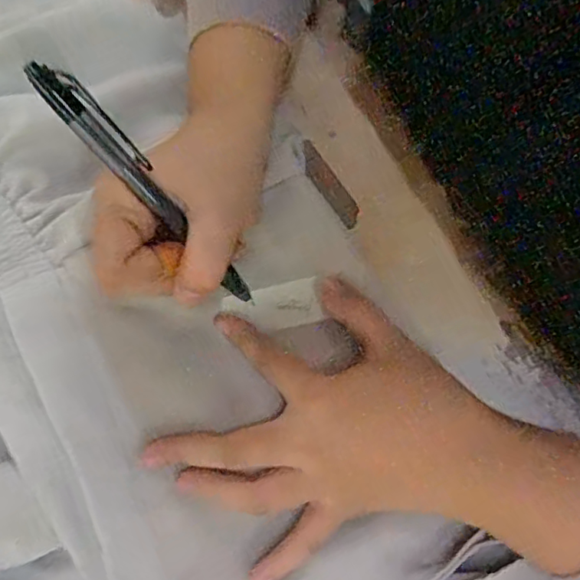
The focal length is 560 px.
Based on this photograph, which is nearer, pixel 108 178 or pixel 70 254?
pixel 108 178

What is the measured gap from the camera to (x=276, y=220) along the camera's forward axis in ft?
1.023

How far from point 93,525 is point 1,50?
26.1cm

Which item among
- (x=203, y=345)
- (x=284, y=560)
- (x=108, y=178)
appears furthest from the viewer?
(x=203, y=345)

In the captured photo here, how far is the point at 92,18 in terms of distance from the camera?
1.079ft

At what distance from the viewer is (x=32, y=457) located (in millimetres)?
263

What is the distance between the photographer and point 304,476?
0.855 feet

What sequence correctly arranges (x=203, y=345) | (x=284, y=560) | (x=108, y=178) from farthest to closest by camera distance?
(x=203, y=345) > (x=284, y=560) > (x=108, y=178)

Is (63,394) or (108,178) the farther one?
(63,394)

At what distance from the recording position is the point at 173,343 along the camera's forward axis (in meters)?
0.289

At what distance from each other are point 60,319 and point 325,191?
0.159 m

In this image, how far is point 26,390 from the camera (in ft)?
0.890

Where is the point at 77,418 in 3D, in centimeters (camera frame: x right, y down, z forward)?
(-10.5, 6.3, 27.2)

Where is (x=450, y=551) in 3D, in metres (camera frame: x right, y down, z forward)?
(0.076, 0.123, 0.263)

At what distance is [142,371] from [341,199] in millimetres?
146

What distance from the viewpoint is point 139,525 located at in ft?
0.853

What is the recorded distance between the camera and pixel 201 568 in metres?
0.258

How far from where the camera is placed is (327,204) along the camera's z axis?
320 millimetres

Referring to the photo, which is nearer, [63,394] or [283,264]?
[63,394]

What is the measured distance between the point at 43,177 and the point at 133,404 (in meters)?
0.135

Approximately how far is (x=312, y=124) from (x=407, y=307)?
0.385 feet

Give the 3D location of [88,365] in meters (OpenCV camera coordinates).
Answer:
(-0.102, 0.038, 0.279)

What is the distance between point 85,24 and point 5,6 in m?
0.047
